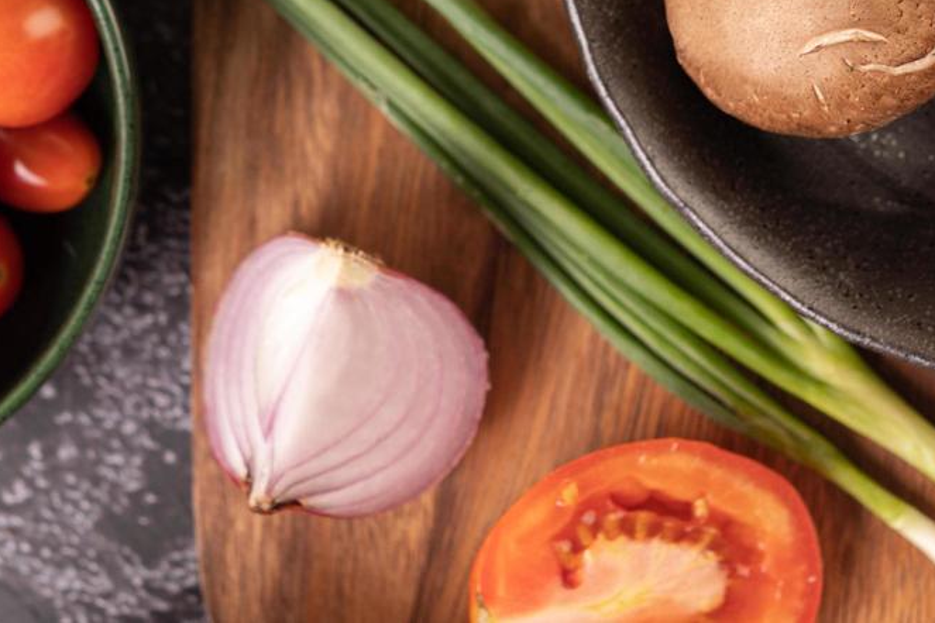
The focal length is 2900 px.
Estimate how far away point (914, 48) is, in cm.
45.4
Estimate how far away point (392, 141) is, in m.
0.516
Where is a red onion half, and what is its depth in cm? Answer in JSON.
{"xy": [339, 381], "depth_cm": 49.3}
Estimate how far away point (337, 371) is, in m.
0.493
